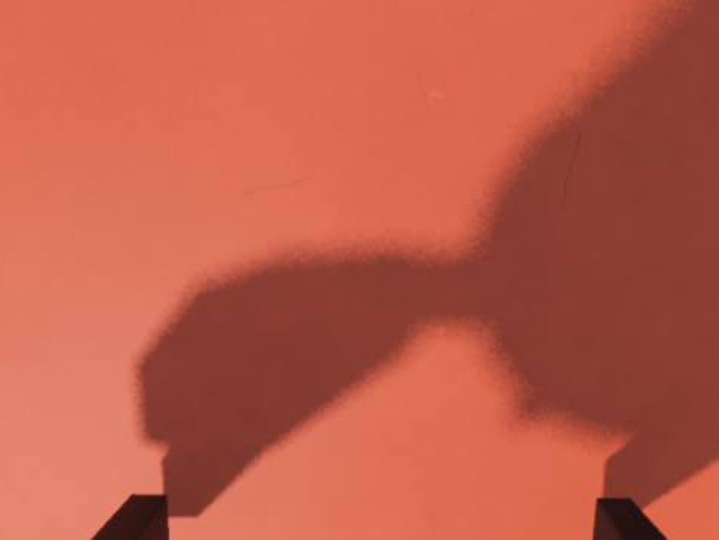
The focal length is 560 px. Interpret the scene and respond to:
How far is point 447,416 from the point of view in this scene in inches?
3.76

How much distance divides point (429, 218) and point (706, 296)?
48 mm

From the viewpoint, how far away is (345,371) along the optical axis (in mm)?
94

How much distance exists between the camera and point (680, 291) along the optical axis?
0.297ft

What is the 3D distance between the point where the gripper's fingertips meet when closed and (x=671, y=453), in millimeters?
52

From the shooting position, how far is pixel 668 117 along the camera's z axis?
8.5 cm

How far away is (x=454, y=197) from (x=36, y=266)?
0.222 ft

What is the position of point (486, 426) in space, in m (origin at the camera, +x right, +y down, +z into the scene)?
(0.022, 0.027, 0.096)

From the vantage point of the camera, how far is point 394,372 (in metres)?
0.094

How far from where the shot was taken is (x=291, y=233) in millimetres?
90

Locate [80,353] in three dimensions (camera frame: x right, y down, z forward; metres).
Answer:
(-0.046, 0.014, 0.095)

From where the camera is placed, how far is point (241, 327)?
9.4 centimetres

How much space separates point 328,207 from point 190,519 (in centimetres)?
6.0

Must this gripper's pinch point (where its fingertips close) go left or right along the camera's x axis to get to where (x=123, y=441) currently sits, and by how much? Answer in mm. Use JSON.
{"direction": "left", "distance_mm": 44}

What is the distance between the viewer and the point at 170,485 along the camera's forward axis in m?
0.099

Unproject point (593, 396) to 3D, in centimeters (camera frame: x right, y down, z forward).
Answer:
(4.0, 2.2, 9.4)

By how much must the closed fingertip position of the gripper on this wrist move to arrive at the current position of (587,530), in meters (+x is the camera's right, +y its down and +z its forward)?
(0.037, 0.004, 0.006)

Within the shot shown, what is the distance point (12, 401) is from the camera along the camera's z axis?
0.318 ft

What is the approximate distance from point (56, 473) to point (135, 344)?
28 mm

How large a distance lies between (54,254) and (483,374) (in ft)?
0.238
